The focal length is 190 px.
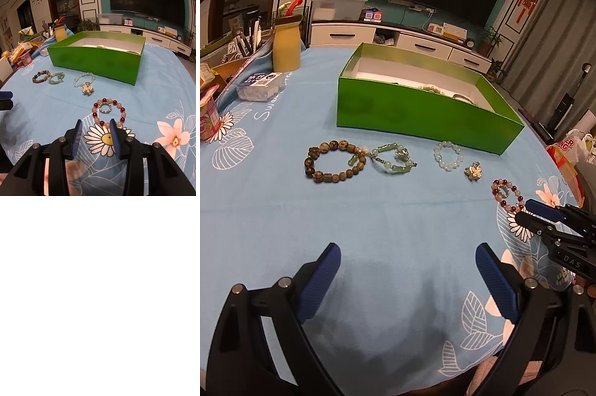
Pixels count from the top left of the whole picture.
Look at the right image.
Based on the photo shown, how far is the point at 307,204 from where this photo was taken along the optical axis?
16.6 cm

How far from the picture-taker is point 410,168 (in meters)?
0.216

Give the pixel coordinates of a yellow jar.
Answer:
(286, 45)

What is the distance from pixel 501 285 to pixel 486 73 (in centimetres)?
255.9

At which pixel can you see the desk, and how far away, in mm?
(255,213), 145 mm

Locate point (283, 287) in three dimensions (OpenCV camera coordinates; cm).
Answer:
(-5.2, 4.1, 6.6)

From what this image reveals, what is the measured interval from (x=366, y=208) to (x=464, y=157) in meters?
0.162

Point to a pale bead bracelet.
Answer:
(449, 157)

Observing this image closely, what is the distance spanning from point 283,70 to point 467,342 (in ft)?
1.795

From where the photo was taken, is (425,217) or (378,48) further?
(378,48)

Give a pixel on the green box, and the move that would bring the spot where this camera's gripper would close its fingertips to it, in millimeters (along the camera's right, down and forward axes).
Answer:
(423,113), offset (24, -138, 85)

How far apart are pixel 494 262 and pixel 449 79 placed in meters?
0.404

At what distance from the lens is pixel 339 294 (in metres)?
0.132

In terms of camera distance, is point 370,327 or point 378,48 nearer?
point 370,327

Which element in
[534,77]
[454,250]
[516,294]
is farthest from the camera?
[534,77]

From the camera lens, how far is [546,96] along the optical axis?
149.1 cm

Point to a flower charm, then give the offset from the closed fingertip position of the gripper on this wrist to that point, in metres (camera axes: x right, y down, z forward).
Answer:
(473,172), offset (0.093, -0.064, 0.098)

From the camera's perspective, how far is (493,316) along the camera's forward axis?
146 mm

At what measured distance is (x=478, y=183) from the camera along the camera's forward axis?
9.30 inches

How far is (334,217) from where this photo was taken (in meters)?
0.167

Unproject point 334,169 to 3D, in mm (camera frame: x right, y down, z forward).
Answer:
(-69, -30, 194)

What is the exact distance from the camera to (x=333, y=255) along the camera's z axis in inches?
4.07

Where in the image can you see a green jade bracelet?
(392, 159)
